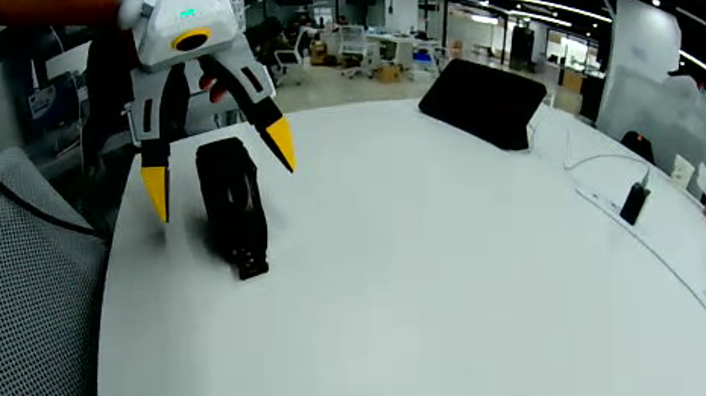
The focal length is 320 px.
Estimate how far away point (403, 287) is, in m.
0.234
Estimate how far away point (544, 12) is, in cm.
345.3
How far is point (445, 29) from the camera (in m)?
4.319
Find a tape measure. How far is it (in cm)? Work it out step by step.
Pixel: (231, 204)
Endpoints: (206, 214), (262, 203)
Size in pixels = sqrt((262 - 206)^2 + (214 - 203)^2) = 57 px
Physical size: about 4.7 cm
Distance from the camera = focal length * physical size / size in pixels = 320 * 4.7 / 57 = 26.4 cm
